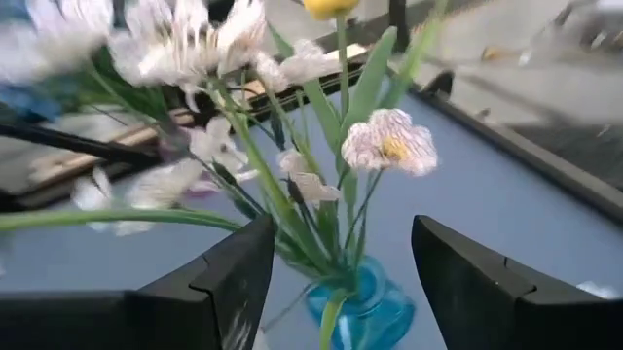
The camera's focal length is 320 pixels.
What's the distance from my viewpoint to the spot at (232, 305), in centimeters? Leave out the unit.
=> 6.6
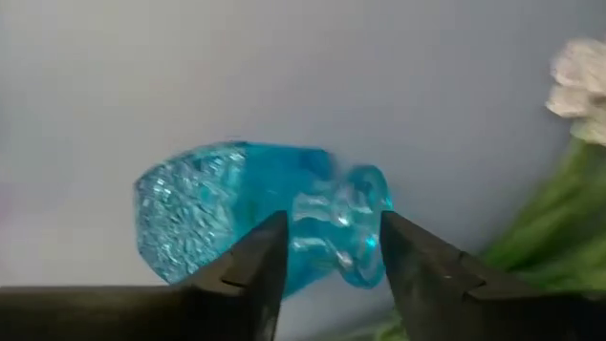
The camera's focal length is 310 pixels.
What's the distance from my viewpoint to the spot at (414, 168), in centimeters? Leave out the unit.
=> 14.1
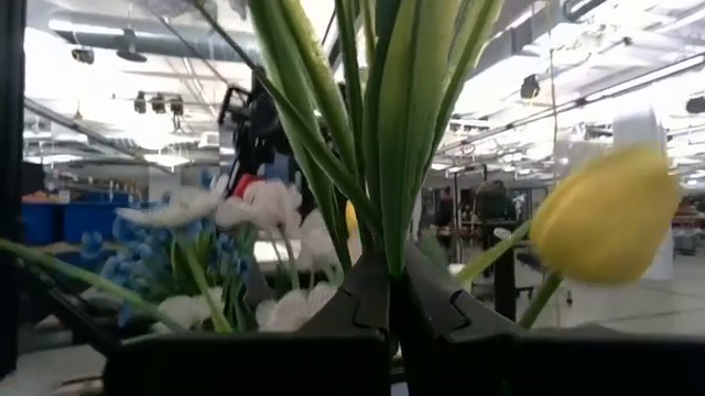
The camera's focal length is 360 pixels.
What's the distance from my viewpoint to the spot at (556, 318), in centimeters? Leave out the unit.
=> 343.9
